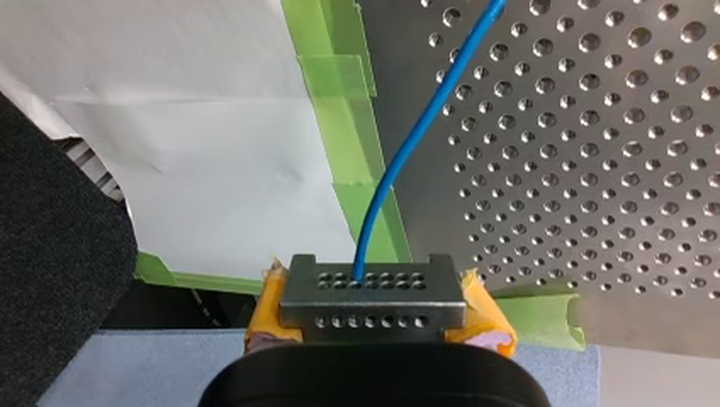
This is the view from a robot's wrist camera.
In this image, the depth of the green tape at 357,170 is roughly 13.2 inches.
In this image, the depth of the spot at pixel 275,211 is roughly 15.7 inches.
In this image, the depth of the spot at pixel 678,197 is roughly 10.7 inches.
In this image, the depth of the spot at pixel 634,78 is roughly 9.4 inches.
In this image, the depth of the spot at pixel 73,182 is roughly 19.0 inches.
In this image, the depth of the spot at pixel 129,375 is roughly 21.8 inches.
